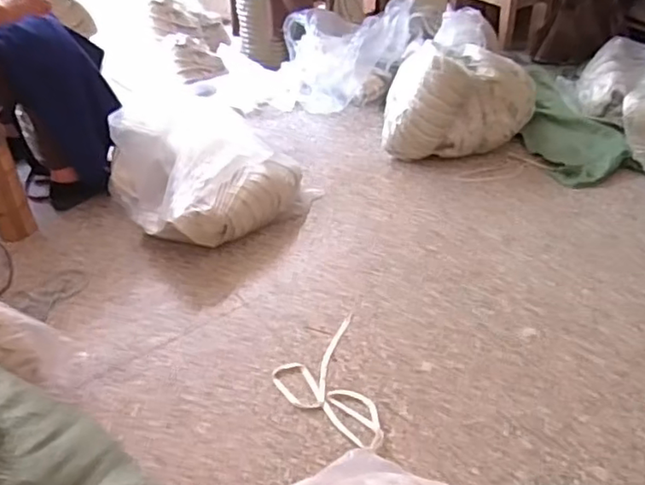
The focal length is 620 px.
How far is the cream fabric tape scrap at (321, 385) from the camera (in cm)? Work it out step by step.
Edges: (341, 322), (377, 451)
Physical size ≈ 24.1 cm
Size in pixels = sqrt((377 - 341)^2 + (451 - 322)^2) = 134 px
Distance from the camera = focal length * physical size / size in pixels = 620 * 24.1 / 134 = 111.5 cm
